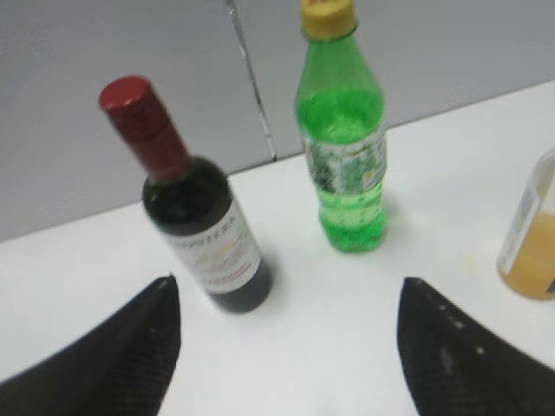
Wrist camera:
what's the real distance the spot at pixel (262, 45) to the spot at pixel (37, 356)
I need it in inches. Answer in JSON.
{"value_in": 15.6}

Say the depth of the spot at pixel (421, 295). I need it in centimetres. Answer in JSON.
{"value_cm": 10.4}

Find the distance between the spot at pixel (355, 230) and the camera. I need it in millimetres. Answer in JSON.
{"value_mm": 402}

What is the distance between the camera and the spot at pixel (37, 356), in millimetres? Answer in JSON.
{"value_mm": 442}

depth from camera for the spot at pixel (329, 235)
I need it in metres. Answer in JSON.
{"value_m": 0.431}

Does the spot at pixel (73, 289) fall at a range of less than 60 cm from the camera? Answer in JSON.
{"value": true}

